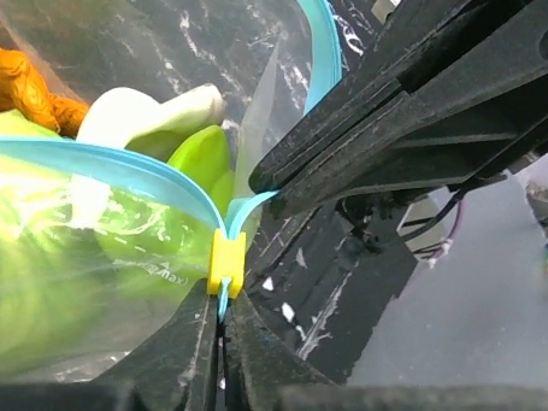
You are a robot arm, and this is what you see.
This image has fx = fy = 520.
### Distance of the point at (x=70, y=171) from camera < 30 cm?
Yes.

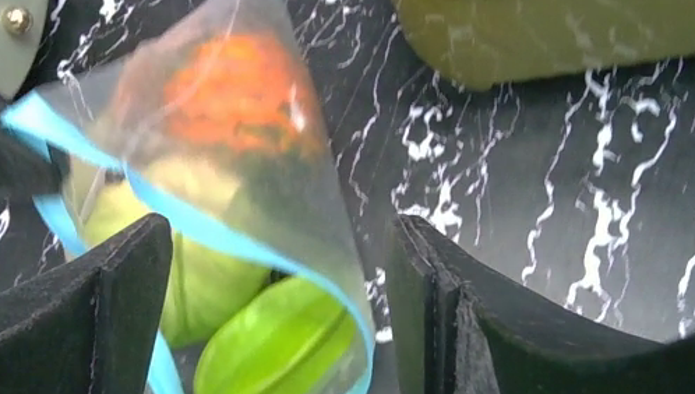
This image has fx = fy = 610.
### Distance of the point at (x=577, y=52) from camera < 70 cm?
Yes.

